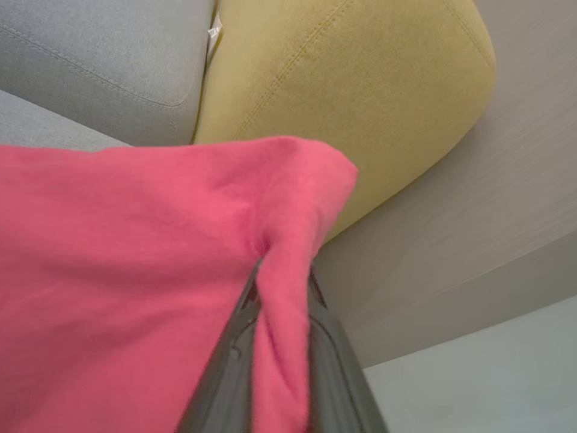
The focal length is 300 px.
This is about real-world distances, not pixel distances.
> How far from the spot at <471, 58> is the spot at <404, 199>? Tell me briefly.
Just about 0.215 meters.
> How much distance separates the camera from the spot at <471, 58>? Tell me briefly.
Maybe 0.375 meters.
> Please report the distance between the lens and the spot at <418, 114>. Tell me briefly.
Somewhere near 0.395 meters.
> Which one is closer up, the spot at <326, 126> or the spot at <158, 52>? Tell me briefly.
The spot at <326, 126>, it seems.
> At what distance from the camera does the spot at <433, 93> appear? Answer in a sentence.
Its depth is about 0.379 meters.
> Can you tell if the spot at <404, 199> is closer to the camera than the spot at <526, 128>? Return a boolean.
False
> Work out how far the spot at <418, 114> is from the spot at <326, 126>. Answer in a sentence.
I'd say 0.121 meters.
